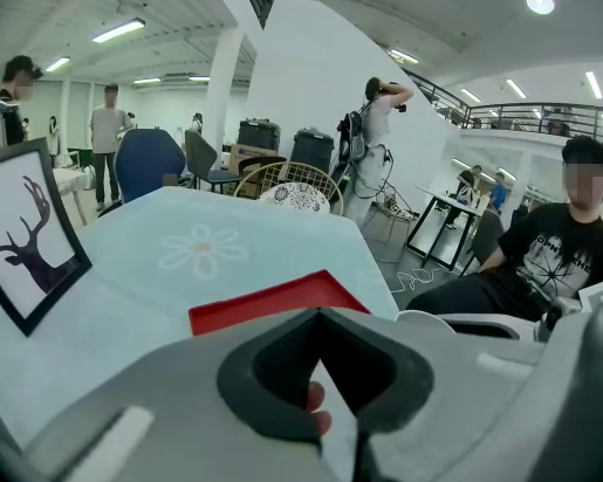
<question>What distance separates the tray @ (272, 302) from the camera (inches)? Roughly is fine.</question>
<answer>About 9 in</answer>
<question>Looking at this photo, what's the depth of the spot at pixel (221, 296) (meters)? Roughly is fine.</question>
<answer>About 0.22 m</answer>
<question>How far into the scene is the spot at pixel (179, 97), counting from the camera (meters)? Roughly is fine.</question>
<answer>About 3.19 m</answer>
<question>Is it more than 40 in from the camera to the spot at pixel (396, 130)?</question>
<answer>Yes</answer>
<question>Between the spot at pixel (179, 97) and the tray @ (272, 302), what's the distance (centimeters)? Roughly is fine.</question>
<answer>About 564 cm</answer>
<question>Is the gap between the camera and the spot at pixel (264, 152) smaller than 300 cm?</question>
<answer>Yes</answer>
